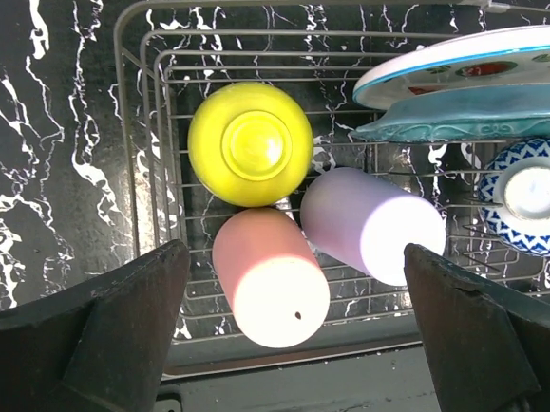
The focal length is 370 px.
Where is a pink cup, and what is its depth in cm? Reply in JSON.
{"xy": [270, 275], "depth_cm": 22.1}
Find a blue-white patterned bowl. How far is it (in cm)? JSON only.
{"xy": [546, 185], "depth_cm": 30.7}
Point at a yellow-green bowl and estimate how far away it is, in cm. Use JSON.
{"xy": [249, 140], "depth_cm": 27.8}
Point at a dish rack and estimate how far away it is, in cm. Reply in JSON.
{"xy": [188, 57], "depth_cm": 33.8}
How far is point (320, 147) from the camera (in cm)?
37.4
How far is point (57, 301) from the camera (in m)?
0.082
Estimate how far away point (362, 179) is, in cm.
29.2
